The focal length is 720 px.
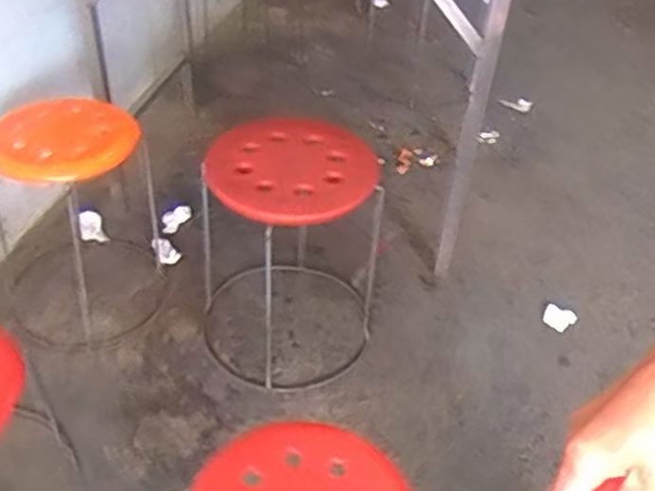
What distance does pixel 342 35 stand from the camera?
7.840ft

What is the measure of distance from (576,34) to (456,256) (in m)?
1.137

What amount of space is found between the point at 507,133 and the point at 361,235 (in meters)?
0.623

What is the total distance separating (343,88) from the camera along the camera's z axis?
2252mm

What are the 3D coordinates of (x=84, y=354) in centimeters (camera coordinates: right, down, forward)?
(-47.0, 21.1, 137.0)

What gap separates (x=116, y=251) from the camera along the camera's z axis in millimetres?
1637

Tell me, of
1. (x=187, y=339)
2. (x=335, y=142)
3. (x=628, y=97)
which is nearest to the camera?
(x=335, y=142)

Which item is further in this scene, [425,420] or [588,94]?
[588,94]

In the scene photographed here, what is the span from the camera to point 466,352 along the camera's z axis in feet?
4.710

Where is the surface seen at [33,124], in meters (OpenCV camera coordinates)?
(-0.525, -0.217, 1.266)

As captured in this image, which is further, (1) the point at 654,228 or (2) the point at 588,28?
(2) the point at 588,28

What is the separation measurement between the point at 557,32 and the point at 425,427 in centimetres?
152.8

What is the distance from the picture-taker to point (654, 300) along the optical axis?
1593 millimetres

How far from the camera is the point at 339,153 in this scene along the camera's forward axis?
126.4cm

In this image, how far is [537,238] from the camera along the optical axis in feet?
5.579

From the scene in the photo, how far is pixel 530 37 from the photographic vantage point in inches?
90.36

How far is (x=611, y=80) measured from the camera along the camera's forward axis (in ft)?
7.471

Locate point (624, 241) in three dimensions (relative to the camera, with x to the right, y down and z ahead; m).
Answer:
(0.715, -0.010, 1.793)

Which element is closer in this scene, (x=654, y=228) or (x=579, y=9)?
(x=654, y=228)

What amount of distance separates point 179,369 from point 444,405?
0.503 m

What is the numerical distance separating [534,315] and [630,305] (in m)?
0.214

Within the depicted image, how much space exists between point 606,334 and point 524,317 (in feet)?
0.537

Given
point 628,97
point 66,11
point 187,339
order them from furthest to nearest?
point 628,97 > point 66,11 > point 187,339
